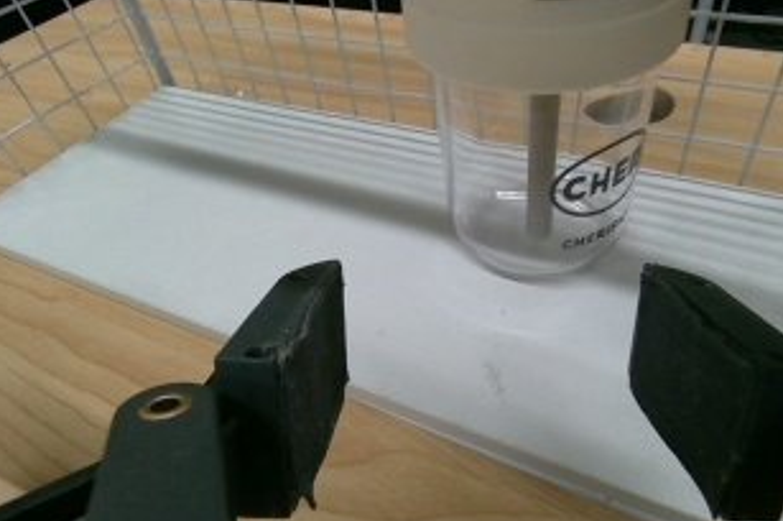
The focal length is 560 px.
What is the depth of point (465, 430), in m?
0.178
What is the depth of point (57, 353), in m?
0.239
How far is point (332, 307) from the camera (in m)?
0.095
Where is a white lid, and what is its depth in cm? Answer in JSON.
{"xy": [526, 37], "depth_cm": 13.9}
